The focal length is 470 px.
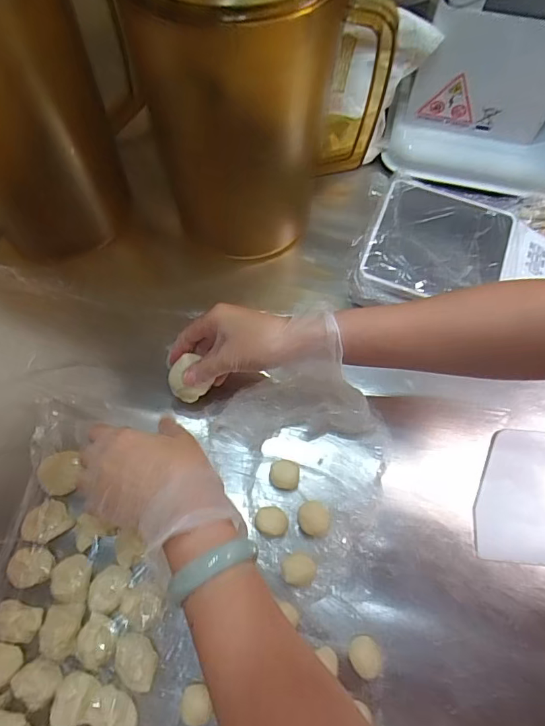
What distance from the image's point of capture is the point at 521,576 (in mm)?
432

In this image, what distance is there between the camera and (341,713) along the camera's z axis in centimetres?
23.0

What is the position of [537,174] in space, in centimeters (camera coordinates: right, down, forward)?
(33.7, -24.0, 59.5)

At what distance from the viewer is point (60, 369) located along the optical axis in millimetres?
506

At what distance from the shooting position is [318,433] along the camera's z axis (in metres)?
0.480

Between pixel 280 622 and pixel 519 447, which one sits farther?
pixel 519 447

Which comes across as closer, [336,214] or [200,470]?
[200,470]

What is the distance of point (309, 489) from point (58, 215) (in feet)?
1.371

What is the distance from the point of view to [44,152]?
48.0 cm

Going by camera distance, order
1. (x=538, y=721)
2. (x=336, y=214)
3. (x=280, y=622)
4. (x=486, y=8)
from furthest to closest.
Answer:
(x=336, y=214)
(x=486, y=8)
(x=538, y=721)
(x=280, y=622)

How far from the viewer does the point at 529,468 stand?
475mm

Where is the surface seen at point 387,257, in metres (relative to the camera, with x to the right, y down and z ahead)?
(0.124, -0.115, 0.506)

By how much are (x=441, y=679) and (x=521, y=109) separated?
0.605 meters

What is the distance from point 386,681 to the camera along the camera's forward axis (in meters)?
0.396

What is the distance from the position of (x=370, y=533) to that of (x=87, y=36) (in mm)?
546

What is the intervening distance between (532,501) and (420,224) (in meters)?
0.315

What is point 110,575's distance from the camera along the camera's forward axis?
410 millimetres

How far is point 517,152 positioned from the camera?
1.918 ft

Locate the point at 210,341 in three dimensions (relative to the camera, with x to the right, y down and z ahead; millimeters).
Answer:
(-59, -20, 442)

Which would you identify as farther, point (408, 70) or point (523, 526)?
point (408, 70)

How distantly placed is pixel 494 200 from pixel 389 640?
0.483 metres

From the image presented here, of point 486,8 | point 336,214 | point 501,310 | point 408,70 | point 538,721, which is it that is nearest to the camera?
point 501,310

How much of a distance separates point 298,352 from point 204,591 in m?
0.196
